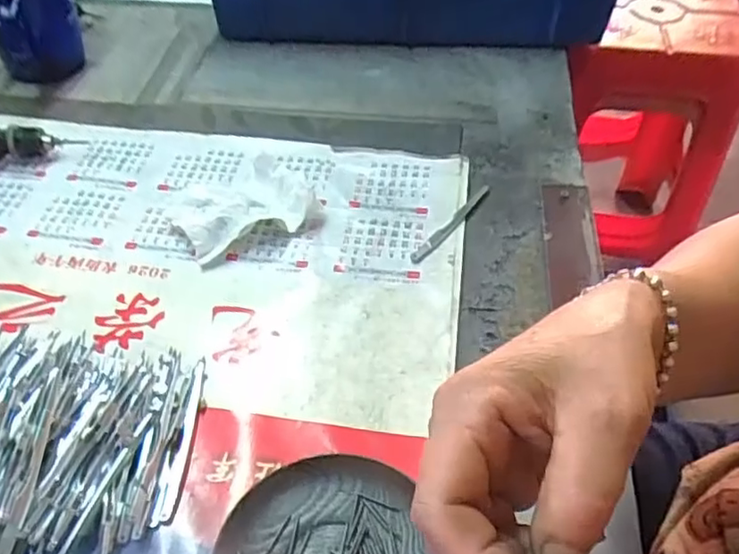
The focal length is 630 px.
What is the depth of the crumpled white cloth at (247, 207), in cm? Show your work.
Opposite edges: (185, 236), (306, 180)
Real span: about 10.4 cm
Span in the image = sqrt((306 - 185)^2 + (236 - 180)^2) = 133 px
Depth = focal length * real span / span in the image = 630 * 10.4 / 133 = 49.3 cm
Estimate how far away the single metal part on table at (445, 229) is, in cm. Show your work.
Opposite edges: (412, 262), (490, 187)
Real span: about 8.2 cm
Span in the image = sqrt((490 - 412)^2 + (262 - 187)^2) = 108 px
Depth = focal length * real span / span in the image = 630 * 8.2 / 108 = 47.8 cm
